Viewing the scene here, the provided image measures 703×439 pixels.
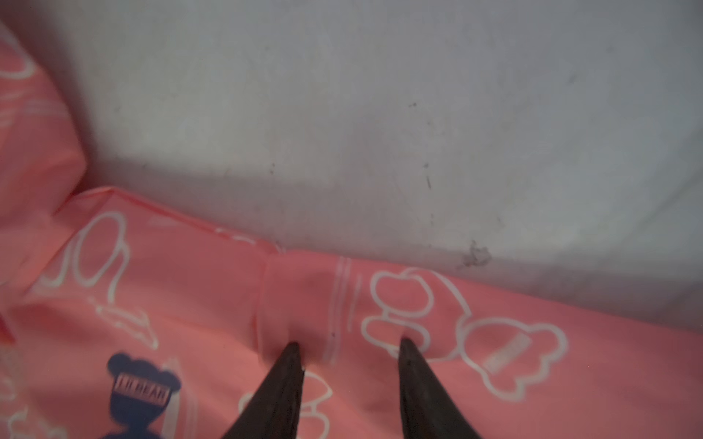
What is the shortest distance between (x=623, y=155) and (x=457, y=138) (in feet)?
0.188

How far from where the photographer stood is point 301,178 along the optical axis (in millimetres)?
103

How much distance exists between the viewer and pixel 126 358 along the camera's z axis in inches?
4.27

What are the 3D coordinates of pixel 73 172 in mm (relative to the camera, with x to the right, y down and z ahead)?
(-112, -17, 100)

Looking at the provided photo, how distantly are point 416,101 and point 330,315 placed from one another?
0.263ft

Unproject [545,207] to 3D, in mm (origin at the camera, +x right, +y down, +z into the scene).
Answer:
(76, -4, 94)

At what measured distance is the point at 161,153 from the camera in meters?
0.107

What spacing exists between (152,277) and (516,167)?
143 millimetres

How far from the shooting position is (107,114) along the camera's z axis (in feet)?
0.348

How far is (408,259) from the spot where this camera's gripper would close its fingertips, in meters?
0.044

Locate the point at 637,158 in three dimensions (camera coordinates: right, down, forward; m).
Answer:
(0.103, -0.020, 0.087)

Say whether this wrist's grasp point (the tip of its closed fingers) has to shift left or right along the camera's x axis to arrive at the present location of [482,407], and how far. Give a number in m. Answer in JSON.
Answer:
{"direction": "right", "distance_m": 0.049}

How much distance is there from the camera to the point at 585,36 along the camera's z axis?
8.1 centimetres

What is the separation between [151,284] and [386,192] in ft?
0.316

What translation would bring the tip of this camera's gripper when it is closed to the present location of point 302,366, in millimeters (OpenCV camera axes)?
(-18, 3, 1)

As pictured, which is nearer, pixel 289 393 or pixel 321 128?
pixel 289 393

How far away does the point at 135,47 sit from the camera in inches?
3.87

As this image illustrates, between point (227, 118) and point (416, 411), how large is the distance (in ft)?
0.390

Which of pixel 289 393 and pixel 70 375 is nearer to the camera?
pixel 289 393

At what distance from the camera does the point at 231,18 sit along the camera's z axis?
0.092 metres

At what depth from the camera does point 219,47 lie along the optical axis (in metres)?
0.095

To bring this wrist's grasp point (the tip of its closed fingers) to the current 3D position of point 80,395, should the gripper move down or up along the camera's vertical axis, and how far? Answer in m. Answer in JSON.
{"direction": "down", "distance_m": 0.022}

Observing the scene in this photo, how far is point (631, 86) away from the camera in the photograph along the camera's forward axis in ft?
0.270

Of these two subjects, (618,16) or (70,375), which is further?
(70,375)
